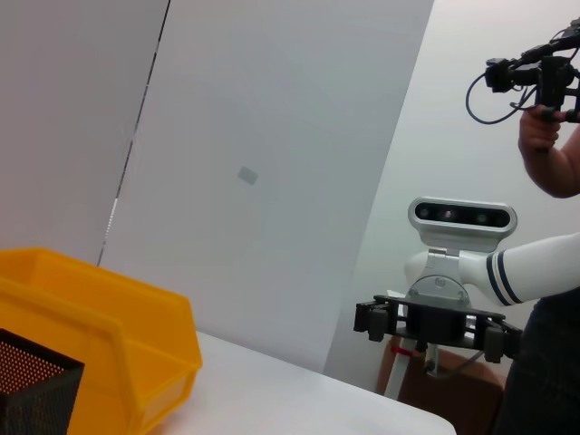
<question>What's the length of the vector from the pen holder at 32,389 to the spot at pixel 368,246?
A: 155 cm
B: 104 cm
C: 230 cm</question>
<answer>C</answer>
<question>Find out if the pen holder at 32,389 is farther than 70 cm from the camera
A: Yes
B: No</question>
<answer>B</answer>
<question>Work out how far the spot at pixel 361,173 is from the trash can at 109,335.
A: 48 cm
B: 27 cm</question>
<answer>A</answer>
<question>need distance the spot at pixel 92,213 to the spot at pixel 385,19
A: 51 cm
B: 107 cm</question>
<answer>A</answer>
<question>how far behind the trash can at 109,335, depth-wise, is the spot at pixel 92,213?
A: 72 cm
B: 136 cm
C: 38 cm</question>
<answer>C</answer>
<question>Estimate, in the real 3D scene, the distance from the spot at pixel 62,398 to the spot at pixel 399,264.
A: 394 cm
B: 676 cm
C: 1162 cm
D: 229 cm</question>
<answer>D</answer>
<question>Please tell me the depth of the spot at pixel 399,264 as seen from the camera.
A: 254 cm
B: 408 cm</question>
<answer>A</answer>
<question>When you look at this picture and think about how far things are from the camera, which would you say is nearer, the spot at pixel 368,246 or the spot at pixel 385,19?
A: the spot at pixel 368,246
B: the spot at pixel 385,19</question>
<answer>B</answer>
